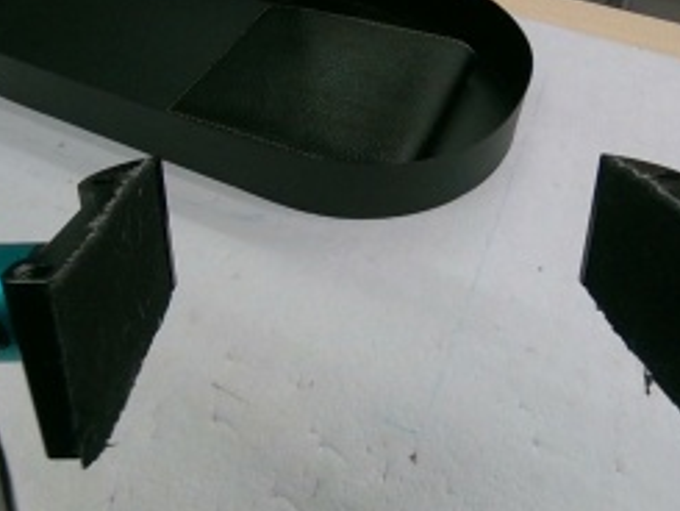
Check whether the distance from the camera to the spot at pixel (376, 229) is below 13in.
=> yep
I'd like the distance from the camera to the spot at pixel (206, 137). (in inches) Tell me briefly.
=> The distance from the camera to the spot at pixel (206, 137) is 9.1in.
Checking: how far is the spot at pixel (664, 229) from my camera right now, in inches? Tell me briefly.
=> The distance from the camera to the spot at pixel (664, 229) is 3.6in.
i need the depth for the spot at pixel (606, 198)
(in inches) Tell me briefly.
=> The depth of the spot at pixel (606, 198) is 4.2in.
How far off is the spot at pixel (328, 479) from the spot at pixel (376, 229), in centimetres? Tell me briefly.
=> The 3D distance between the spot at pixel (376, 229) and the spot at pixel (328, 479) comes to 9.7cm.
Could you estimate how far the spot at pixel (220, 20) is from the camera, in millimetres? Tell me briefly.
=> The range from the camera to the spot at pixel (220, 20) is 323mm.
